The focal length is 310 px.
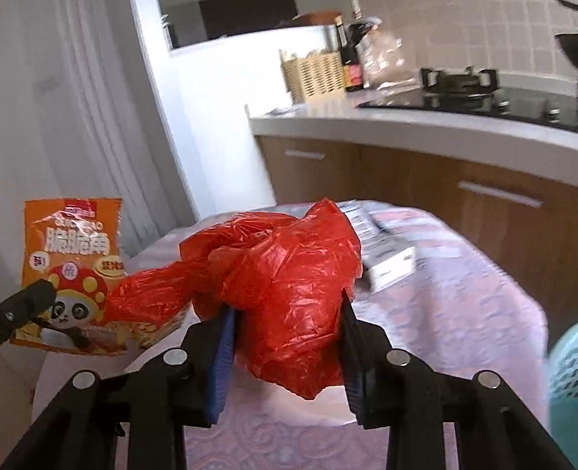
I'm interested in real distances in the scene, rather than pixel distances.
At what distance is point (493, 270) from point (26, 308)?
1.386 feet

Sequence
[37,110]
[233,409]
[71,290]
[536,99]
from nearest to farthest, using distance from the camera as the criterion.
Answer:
[71,290] < [233,409] < [536,99] < [37,110]

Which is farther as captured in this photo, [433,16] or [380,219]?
[433,16]

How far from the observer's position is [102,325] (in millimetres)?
159

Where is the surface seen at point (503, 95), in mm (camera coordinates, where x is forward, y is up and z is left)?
(508, 300, -470)

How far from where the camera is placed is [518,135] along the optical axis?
0.323 meters

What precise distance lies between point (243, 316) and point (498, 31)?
1038 mm

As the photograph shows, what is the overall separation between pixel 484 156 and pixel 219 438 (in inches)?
18.69

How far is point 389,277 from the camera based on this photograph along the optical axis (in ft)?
1.031

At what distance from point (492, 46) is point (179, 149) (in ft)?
3.214

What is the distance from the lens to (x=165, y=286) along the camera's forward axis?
13.2 cm

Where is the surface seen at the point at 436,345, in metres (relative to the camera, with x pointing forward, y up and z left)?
(0.241, -0.099, -0.130)

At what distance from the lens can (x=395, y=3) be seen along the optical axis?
0.832 m

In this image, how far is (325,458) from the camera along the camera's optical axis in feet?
0.612

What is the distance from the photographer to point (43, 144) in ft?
2.607

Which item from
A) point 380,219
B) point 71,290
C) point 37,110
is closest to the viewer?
point 71,290

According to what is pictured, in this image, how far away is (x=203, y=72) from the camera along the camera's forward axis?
736mm

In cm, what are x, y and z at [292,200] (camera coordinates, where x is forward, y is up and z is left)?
(91.8, 10.2, -1.0)

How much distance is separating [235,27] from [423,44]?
746 millimetres

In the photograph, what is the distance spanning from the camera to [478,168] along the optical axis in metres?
0.406

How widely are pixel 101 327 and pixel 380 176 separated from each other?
1.807 feet

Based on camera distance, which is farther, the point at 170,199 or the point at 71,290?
the point at 170,199
